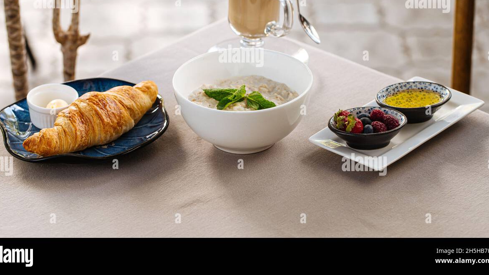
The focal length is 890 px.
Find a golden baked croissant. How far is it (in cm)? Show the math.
Pixel: (94, 119)
Edge pixels: (28, 150), (157, 90)
Span in the image = √((157 - 28)² + (150 - 90)²) = 142 px
True span ≈ 16.7 cm
Distance = focal length · true span / span in the image = 890 · 16.7 / 142 = 104.7 cm
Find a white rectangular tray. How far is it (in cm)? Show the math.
Pixel: (405, 135)
Edge pixels: (320, 147), (483, 103)
Span in the image = √((483 - 320)² + (147 - 103)²) = 169 px
True span ≈ 20.2 cm
Distance = focal length · true span / span in the image = 890 · 20.2 / 169 = 106.4 cm
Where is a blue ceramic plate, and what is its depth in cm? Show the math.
Pixel: (116, 148)
Edge pixels: (2, 132), (168, 123)
Span in the image = √((168 - 2)² + (132 - 123)²) = 166 px
True span ≈ 20.2 cm
Distance = focal length · true span / span in the image = 890 · 20.2 / 166 = 108.3 cm
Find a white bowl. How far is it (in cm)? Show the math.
Pixel: (242, 122)
Edge pixels: (176, 99), (307, 100)
Span in the image = √((307 - 176)² + (100 - 99)²) = 131 px
True span ≈ 15.3 cm
Distance = focal length · true span / span in the image = 890 · 15.3 / 131 = 103.9 cm
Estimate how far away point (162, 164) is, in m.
1.05
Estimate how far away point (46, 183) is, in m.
1.02
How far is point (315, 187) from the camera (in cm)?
101.1
